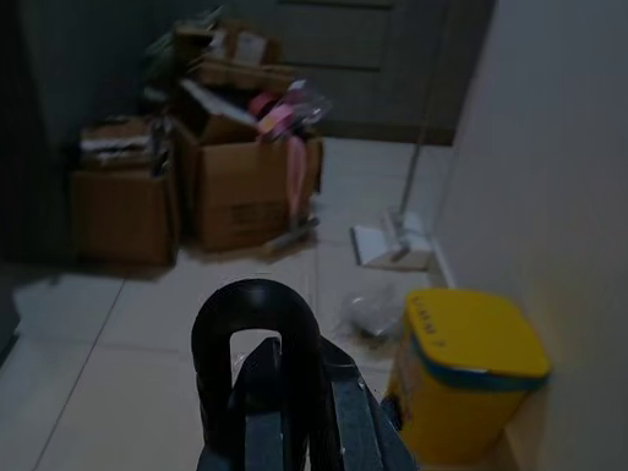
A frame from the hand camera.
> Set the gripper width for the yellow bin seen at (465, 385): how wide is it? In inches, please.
Around 9.5 inches across.
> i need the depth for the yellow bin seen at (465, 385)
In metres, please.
Approximately 0.806 metres.
